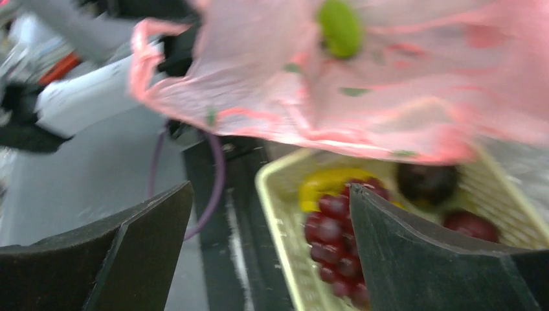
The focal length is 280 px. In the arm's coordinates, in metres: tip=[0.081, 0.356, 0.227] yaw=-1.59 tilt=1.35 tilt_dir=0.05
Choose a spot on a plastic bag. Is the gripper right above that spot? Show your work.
Plastic bag: at (441, 85)
Where the gripper would land: (314, 235)
Offset right in the picture: about 0.145 m
Offset up in the picture: about 0.154 m
Picture right, in the arm's axes = (cos(yaw), sin(yaw)) = (cos(-1.59), sin(-1.59)) = (-0.019, -1.000)
Picture up, in the arm's axes = (-sin(yaw), cos(yaw)) = (1.000, -0.019)
Move = offset right * picture right + offset up * picture up = 0.145 * (-0.019, -1.000) + 0.154 * (1.000, -0.019) = (0.151, -0.148) m
Goal = tip + move = (0.081, 0.356) + (0.151, -0.148) = (0.232, 0.208) m
Distance to move = sqrt(0.151^2 + (-0.148)^2) = 0.211 m
Lined up (within 0.02 m)? 0.211 >= 0.02, so no
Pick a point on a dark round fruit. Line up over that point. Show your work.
Dark round fruit: at (426, 183)
Where the gripper would land: (314, 235)
Offset right in the picture: about 0.110 m
Offset up in the picture: about 0.051 m
Picture right, in the arm's axes = (cos(yaw), sin(yaw)) = (cos(-1.59), sin(-1.59)) = (-0.019, -1.000)
Picture up, in the arm's axes = (-sin(yaw), cos(yaw)) = (1.000, -0.019)
Move = offset right * picture right + offset up * picture up = 0.110 * (-0.019, -1.000) + 0.051 * (1.000, -0.019) = (0.049, -0.111) m
Goal = tip + move = (0.081, 0.356) + (0.049, -0.111) = (0.130, 0.245) m
Distance to move = sqrt(0.049^2 + (-0.111)^2) = 0.121 m
Lined up before the move (within 0.02 m)? 0.121 >= 0.02, so no
